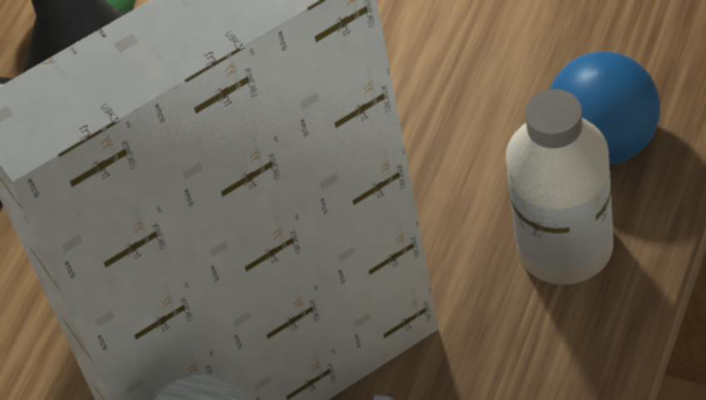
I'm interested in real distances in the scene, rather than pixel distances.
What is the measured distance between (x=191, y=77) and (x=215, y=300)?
161mm

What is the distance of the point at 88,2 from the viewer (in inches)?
39.86

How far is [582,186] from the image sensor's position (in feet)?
3.620

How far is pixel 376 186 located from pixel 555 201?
12.1 cm

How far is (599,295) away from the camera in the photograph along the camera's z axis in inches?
45.97

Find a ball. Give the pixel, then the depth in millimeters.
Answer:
(614, 99), 1169 millimeters

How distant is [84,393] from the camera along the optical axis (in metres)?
1.176

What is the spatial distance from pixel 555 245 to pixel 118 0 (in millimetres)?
336

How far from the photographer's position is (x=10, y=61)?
52.38 inches

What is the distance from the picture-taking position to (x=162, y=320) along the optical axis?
1009 millimetres

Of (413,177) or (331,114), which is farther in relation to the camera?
(413,177)

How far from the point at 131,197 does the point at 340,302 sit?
7.60 inches

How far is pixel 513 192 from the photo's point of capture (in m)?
1.129

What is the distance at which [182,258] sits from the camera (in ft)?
3.229

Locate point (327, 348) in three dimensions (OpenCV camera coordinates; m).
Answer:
(-0.014, 0.081, 1.114)

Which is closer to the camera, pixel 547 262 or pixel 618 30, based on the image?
pixel 547 262

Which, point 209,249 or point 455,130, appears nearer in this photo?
point 209,249

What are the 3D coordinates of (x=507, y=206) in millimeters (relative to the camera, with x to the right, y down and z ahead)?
(91, 4, 1212)
